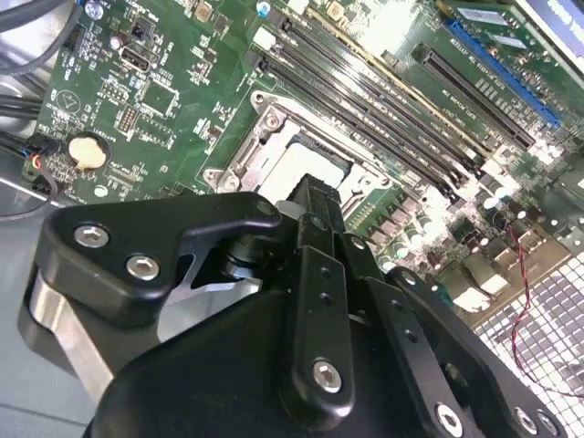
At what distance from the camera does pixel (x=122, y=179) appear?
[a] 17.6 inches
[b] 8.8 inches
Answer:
b
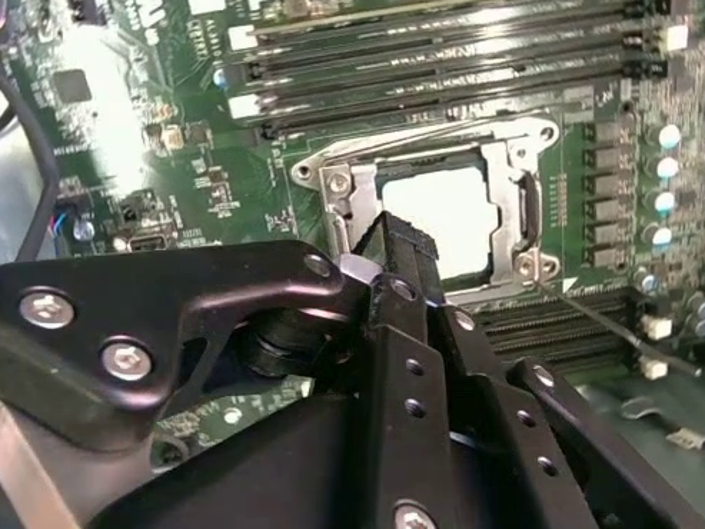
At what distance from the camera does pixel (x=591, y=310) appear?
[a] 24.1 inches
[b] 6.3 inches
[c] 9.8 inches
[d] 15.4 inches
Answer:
c
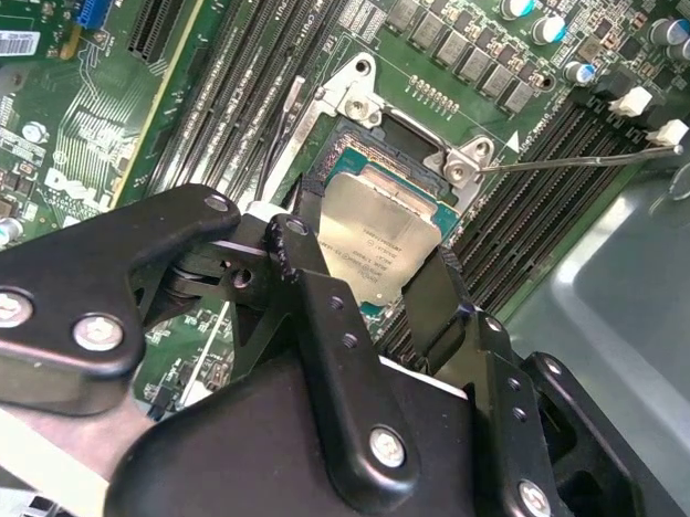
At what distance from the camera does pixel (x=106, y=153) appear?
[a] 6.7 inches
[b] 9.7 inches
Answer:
a
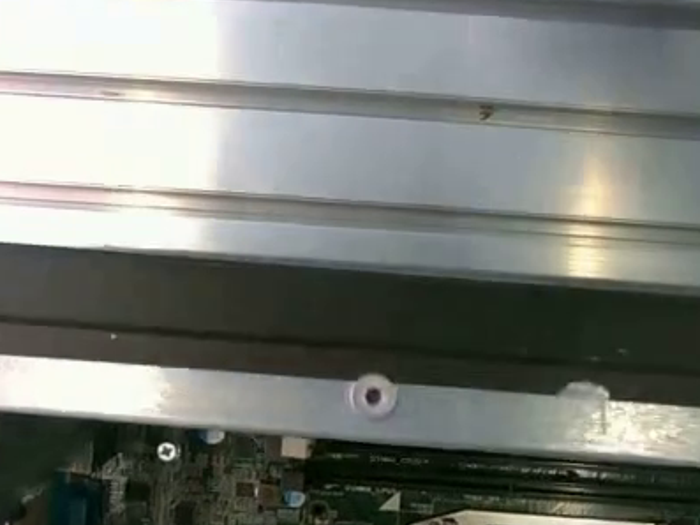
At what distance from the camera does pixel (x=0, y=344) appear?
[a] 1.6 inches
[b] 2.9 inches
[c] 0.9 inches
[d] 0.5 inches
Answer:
b
